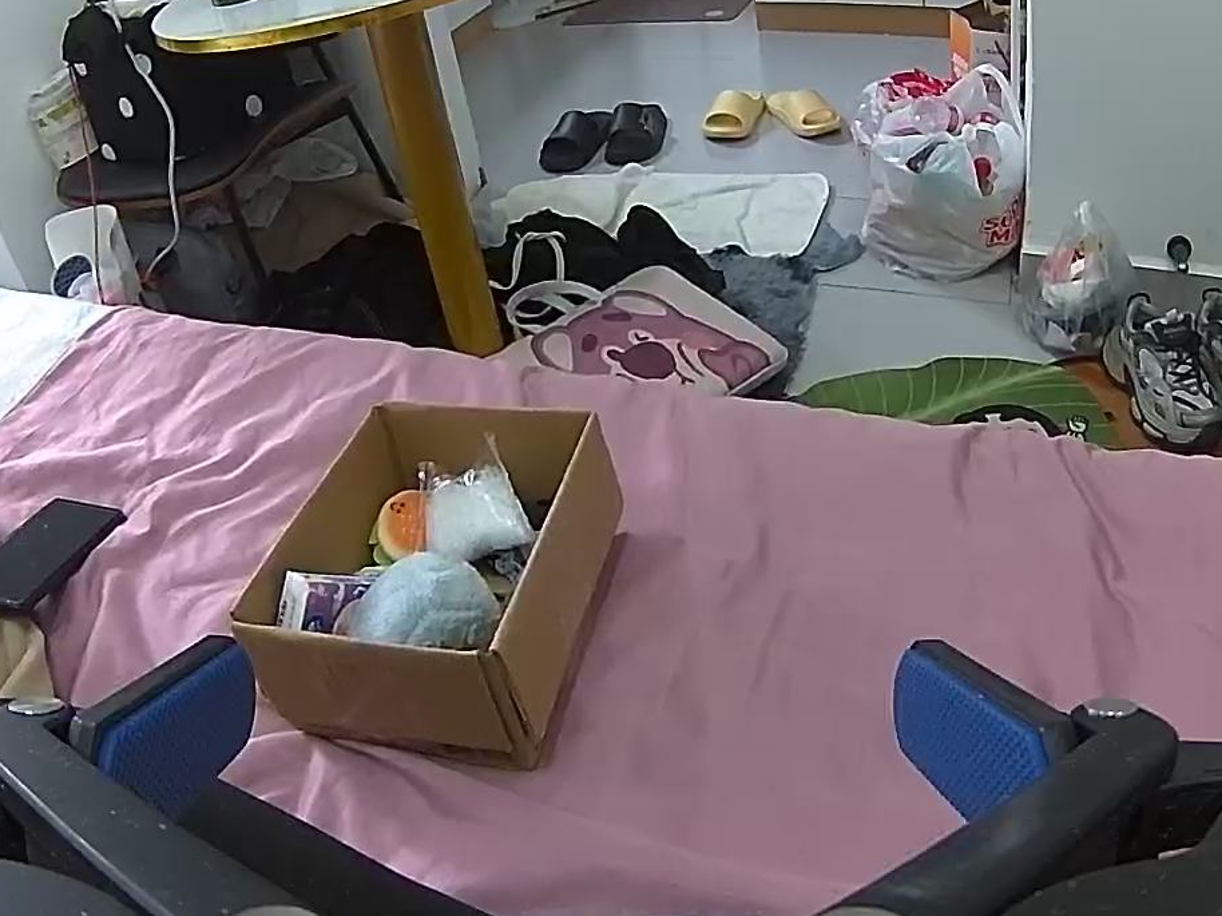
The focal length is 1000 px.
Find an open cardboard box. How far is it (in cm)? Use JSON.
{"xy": [408, 698], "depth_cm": 45.7}
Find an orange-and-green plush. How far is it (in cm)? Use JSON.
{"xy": [400, 524], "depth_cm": 59.5}
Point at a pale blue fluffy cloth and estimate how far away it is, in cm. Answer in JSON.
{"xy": [423, 603], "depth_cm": 48.0}
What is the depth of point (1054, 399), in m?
1.253
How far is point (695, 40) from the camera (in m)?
2.596
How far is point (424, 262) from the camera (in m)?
1.517
